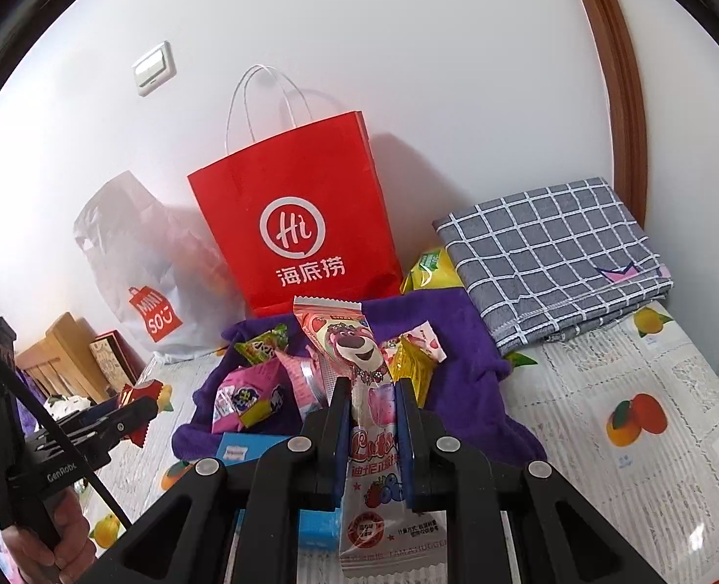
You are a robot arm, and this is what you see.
Seen from the camera, the folded grey checked cloth near 554,256 lies at a depth of 13.8 inches.
The distance from the camera to point 398,82 is 14.6 inches.
Between the yellow packet near 432,271 and the pink bear near 363,383, the more distant from the lens is the yellow packet.
